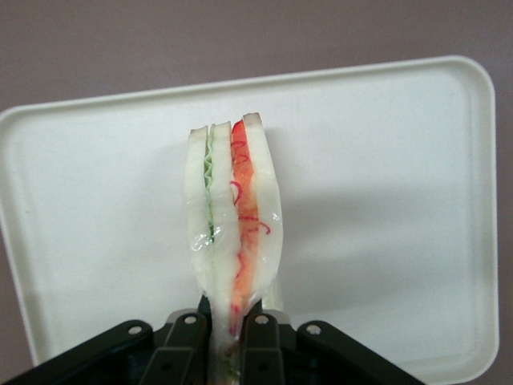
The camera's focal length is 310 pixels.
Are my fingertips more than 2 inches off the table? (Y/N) Y
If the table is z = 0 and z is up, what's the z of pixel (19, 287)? Relative to the table, the height of pixel (19, 287) is 0.0 inches.
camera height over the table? The camera is 9.6 inches above the table.
